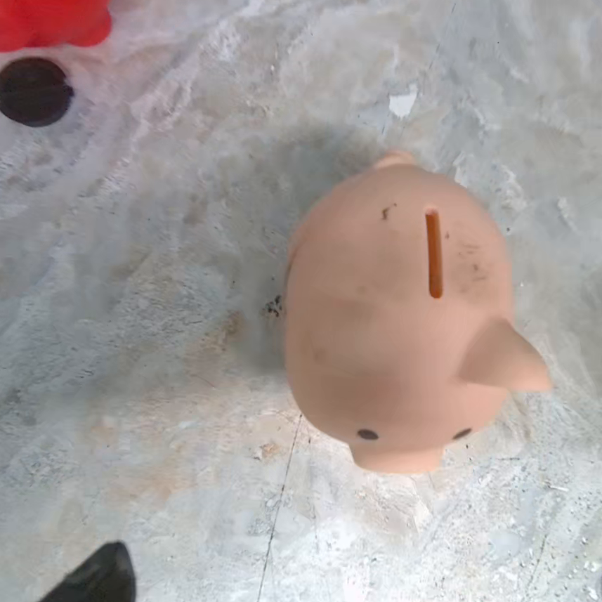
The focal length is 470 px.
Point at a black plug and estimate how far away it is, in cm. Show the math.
Pixel: (34, 91)
Edges: (20, 123), (46, 58)
Size in the image = sqrt((46 - 20)**2 + (123 - 58)**2) = 70 px
True size ~ 3.6 cm
Depth = focal length * true size / size in the image = 470 * 3.6 / 70 = 24.2 cm
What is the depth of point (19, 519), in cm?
21.7
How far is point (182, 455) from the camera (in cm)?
23.3
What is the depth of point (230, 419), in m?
0.24
